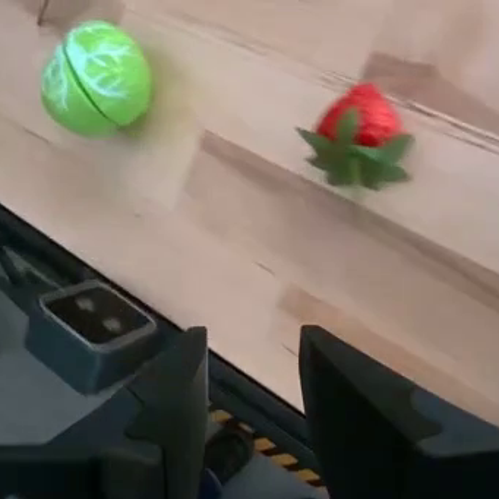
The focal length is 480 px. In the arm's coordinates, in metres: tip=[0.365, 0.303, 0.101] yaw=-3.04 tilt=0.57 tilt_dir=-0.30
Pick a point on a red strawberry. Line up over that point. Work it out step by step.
Red strawberry: at (363, 135)
Going straight down, the gripper lands at: (365, 277)
Error right in the image ~ 0.002 m
Error up in the image ~ 0.054 m
Image right, in the arm's axes = (cos(yaw), sin(yaw)) = (cos(-3.04), sin(-3.04)) = (-0.995, -0.101)
Image up, in the arm's axes = (-sin(yaw), cos(yaw)) = (0.101, -0.995)
Move = error right * image right + error up * image up = 0.002 * (-0.995, -0.101) + 0.054 * (0.101, -0.995) = (0.003, -0.054) m
Target = tip + move = (0.365, 0.303) + (0.003, -0.054) = (0.368, 0.249) m
Length of the move = sqrt(0.003**2 + (-0.054)**2) = 0.054 m
Lined up before the move (within 0.02 m)? 0.054 >= 0.02, so no
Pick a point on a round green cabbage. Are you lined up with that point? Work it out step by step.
Round green cabbage: at (97, 78)
Going straight down, the gripper lands at: (365, 277)
Error right in the image ~ -0.107 m
Error up in the image ~ 0.083 m
Image right, in the arm's axes = (cos(yaw), sin(yaw)) = (cos(-3.04), sin(-3.04)) = (-0.995, -0.101)
Image up, in the arm's axes = (-sin(yaw), cos(yaw)) = (0.101, -0.995)
Move = error right * image right + error up * image up = -0.107 * (-0.995, -0.101) + 0.083 * (0.101, -0.995) = (0.115, -0.072) m
Target = tip + move = (0.365, 0.303) + (0.115, -0.072) = (0.480, 0.231) m
Length of the move = sqrt(0.115**2 + (-0.072)**2) = 0.136 m
Lined up (within 0.02 m)? 0.136 >= 0.02, so no
